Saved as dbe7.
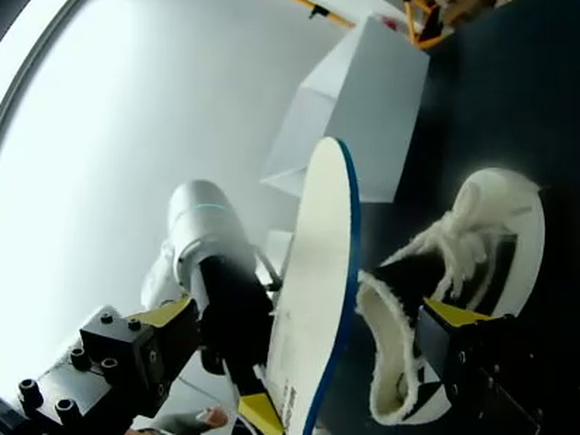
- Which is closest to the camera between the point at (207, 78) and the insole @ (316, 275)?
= insole @ (316, 275)
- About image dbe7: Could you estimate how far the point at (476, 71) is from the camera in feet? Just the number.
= 1.0
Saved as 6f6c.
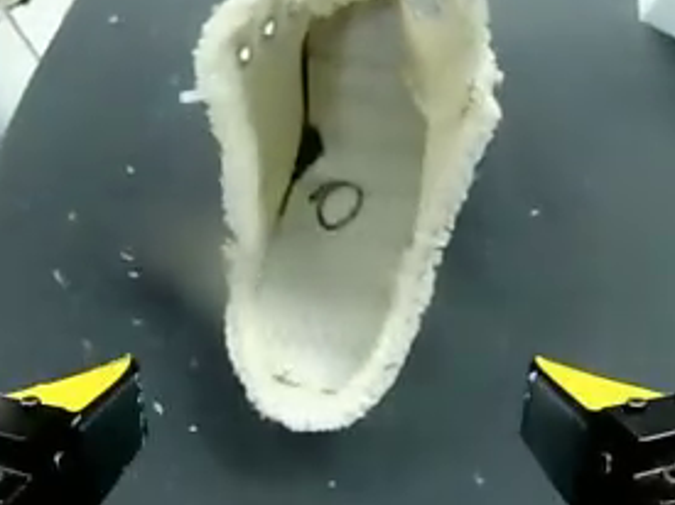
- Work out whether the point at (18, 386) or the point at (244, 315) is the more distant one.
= point at (18, 386)
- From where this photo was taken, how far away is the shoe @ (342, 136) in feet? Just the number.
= 0.8
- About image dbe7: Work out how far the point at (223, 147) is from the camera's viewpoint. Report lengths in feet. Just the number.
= 5.1
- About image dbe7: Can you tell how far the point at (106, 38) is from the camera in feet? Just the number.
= 4.3
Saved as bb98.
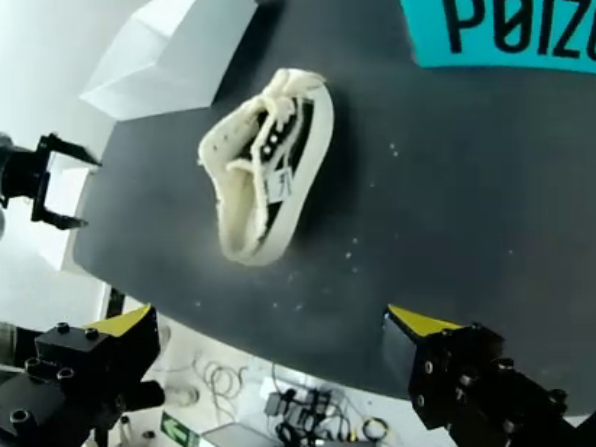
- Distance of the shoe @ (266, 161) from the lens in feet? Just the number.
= 1.0
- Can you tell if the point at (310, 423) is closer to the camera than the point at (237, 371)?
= Yes.
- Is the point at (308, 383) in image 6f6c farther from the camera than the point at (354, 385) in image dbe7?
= No.
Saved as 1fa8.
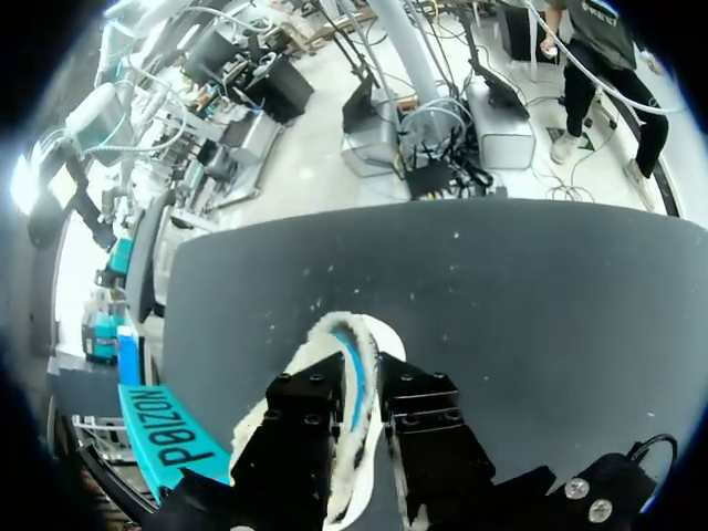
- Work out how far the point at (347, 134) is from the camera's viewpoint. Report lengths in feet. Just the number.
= 2.9
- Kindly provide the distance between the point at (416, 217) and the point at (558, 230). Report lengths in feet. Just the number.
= 0.4
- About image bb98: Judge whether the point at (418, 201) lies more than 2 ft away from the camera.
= No.
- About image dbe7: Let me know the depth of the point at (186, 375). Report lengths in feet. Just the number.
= 4.8
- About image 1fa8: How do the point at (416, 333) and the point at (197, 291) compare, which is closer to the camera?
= point at (416, 333)
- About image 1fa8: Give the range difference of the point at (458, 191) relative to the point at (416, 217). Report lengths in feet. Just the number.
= 2.0
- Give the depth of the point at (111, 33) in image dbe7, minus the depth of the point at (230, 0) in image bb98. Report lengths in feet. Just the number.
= 2.8
